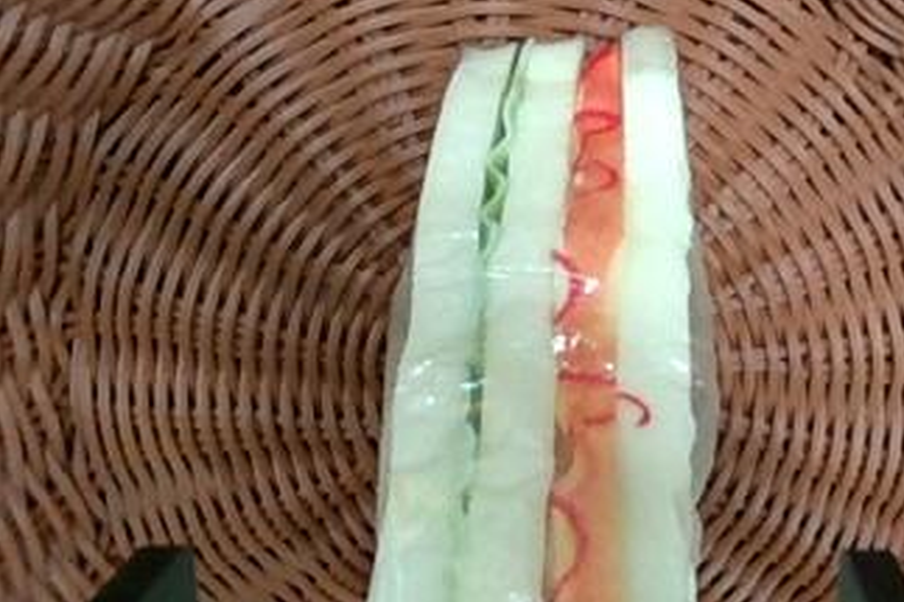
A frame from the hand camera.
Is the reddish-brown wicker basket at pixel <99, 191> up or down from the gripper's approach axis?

up

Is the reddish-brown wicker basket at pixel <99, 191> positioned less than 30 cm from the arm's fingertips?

yes

